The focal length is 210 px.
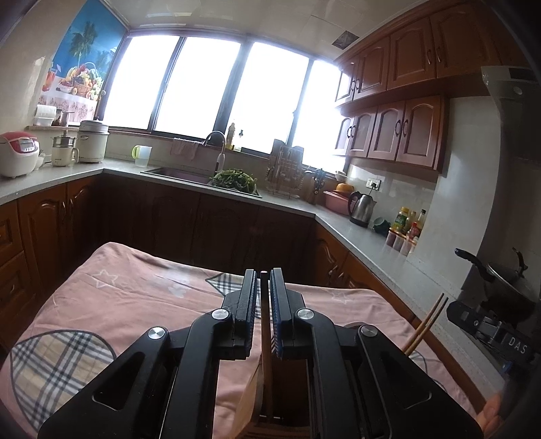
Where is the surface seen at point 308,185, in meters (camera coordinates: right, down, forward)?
(0.403, -0.300, 1.690)

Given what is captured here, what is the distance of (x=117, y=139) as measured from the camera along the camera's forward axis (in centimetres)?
150.3

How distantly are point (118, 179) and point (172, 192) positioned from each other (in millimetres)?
396

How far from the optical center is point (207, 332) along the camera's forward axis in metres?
0.07

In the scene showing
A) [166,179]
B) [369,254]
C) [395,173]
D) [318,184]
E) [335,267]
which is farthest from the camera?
[318,184]

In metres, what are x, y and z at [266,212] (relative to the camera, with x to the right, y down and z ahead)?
(0.037, -0.055, 1.266)

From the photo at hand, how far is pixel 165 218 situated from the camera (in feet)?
3.96

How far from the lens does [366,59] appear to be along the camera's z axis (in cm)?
109.2

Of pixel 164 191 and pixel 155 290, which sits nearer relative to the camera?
pixel 155 290

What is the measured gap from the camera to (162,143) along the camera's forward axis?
156.4cm

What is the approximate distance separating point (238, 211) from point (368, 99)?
47.22 inches

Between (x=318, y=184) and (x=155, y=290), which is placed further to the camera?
(x=318, y=184)

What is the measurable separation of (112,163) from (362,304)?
175.8cm

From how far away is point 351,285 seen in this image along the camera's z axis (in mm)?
797

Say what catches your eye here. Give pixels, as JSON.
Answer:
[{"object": "pan", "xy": [507, 280]}, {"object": "chopsticks", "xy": [426, 323]}, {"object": "wooden utensil holder", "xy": [251, 401]}, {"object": "brown chopstick", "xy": [264, 314]}, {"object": "sink", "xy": [175, 173]}]

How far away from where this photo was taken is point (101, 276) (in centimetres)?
32.3

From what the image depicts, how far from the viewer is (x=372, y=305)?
495 millimetres

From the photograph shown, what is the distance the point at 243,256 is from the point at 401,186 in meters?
1.22
